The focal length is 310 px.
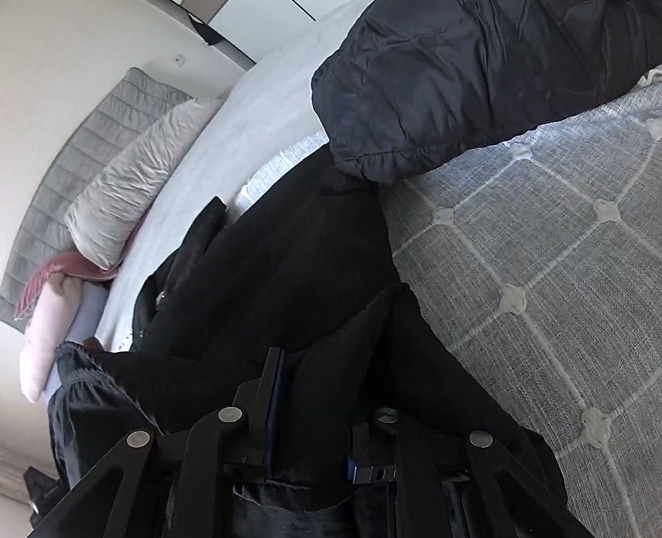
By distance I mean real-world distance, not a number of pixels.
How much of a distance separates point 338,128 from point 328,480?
0.527 ft

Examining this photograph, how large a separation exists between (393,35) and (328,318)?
0.478 ft

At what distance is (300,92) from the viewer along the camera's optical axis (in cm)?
49.2

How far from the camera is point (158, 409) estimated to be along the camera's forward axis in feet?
0.349

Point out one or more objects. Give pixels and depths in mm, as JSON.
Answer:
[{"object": "blanket", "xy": [559, 253], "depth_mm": 117}, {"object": "dark padded jacket", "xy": [484, 44], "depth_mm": 93}]

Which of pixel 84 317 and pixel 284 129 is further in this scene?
pixel 84 317

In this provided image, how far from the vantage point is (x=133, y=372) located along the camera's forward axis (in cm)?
12.4

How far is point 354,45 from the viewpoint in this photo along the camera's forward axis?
137 millimetres

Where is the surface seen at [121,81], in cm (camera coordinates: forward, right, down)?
(129.9, -126.2, -118.5)

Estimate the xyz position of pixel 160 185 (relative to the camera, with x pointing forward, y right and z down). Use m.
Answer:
(1.072, -0.683, -0.344)

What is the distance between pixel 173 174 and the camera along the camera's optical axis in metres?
1.062

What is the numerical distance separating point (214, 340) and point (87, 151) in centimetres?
177.8

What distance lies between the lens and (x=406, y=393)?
0.339 ft

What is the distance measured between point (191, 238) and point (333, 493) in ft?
1.150

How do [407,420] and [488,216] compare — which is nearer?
[407,420]

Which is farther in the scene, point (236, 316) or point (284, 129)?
point (284, 129)

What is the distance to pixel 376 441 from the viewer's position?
7.4cm

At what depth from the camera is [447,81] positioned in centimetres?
11.1
